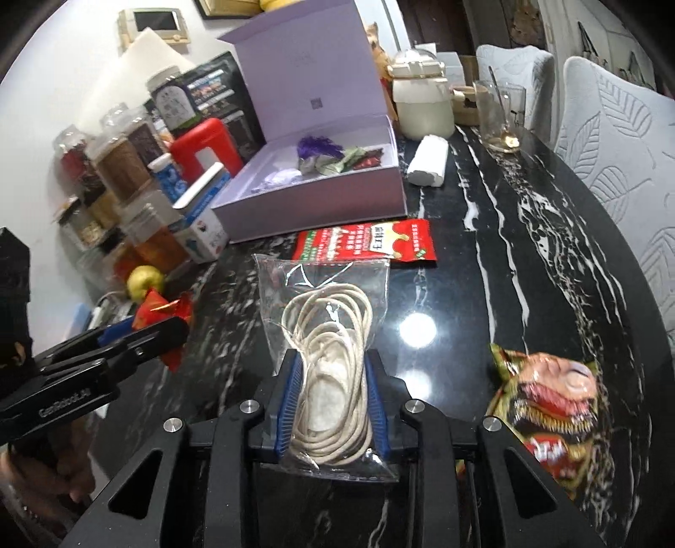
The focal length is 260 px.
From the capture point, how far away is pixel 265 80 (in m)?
0.328

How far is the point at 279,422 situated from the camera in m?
0.071

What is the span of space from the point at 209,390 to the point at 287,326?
112mm

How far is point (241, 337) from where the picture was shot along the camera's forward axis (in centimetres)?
21.4

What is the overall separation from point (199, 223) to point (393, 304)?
239mm

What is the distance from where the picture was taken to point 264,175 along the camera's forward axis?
0.394 metres

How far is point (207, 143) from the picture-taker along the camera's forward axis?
0.305 metres

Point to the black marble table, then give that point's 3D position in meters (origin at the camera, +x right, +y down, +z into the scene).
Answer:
(527, 236), at (0.184, -0.048, 0.190)

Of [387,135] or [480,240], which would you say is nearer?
[480,240]

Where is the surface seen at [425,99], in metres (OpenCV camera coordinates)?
(0.139, -0.280, 0.294)

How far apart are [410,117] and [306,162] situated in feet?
0.603

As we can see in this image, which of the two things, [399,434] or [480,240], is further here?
[480,240]

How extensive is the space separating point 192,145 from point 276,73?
190 millimetres

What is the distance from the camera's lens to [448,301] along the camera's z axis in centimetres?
17.8

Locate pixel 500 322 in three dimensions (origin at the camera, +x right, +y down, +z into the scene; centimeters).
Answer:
(11.8, 2.4, 15.4)

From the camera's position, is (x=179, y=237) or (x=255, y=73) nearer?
(x=179, y=237)

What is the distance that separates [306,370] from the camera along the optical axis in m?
0.121

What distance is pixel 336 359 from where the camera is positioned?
0.405 feet

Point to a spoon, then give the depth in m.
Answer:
(502, 118), 0.256 m
